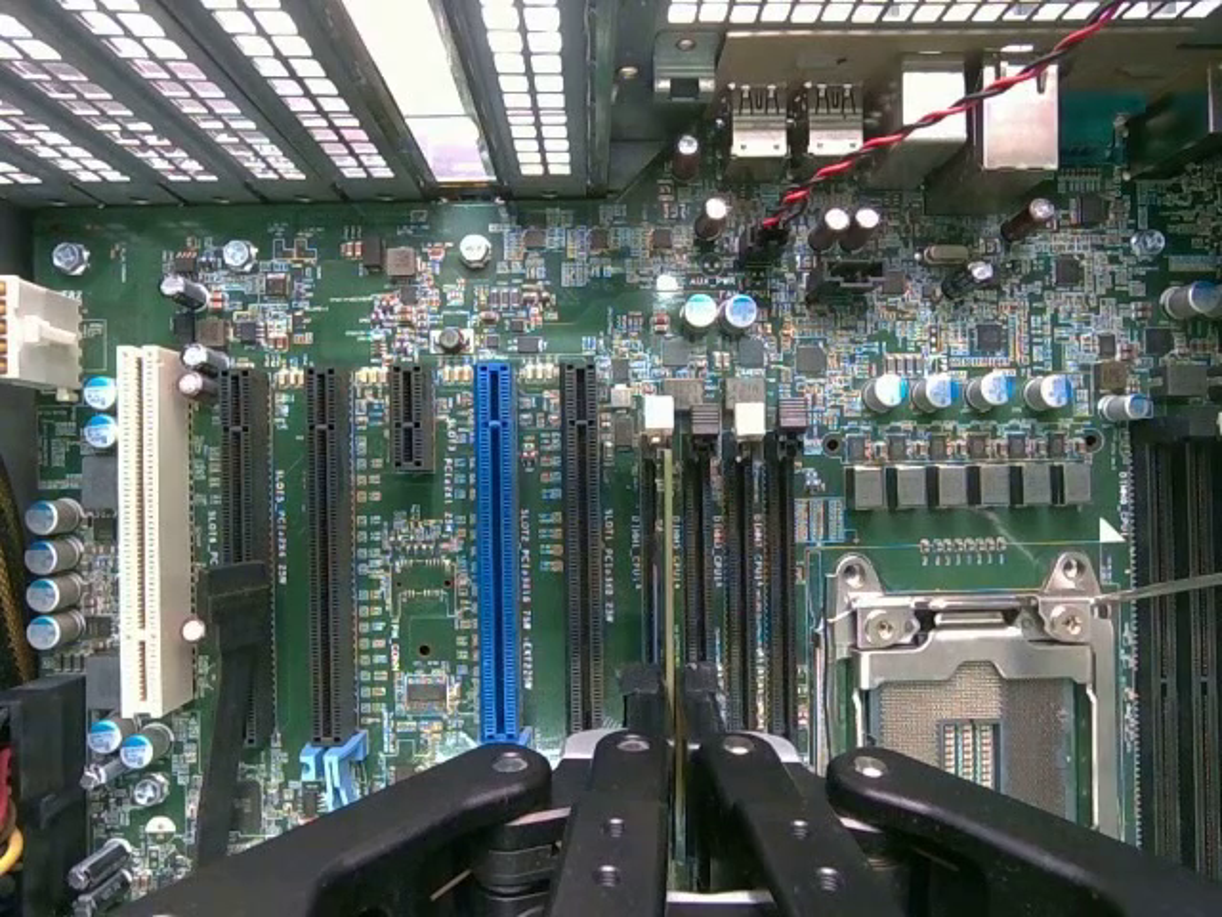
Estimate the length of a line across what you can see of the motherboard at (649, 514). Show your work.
Actual size ≈ 26.7 cm
Edges: (82, 545), (1132, 488)
Size in pixels = √((1132 − 82)² + (545 − 488)²) = 1052 px
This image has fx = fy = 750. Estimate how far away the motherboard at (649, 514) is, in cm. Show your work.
Depth = focal length × actual size / size in pixels = 750 × 26.7 / 1052 = 19.0 cm
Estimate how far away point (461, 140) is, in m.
0.16
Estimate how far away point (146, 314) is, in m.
0.19
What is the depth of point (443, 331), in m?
0.19
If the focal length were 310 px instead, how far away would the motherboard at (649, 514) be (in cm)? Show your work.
Depth = focal length × actual size / size in pixels = 310 × 26.7 / 1052 = 7.9 cm
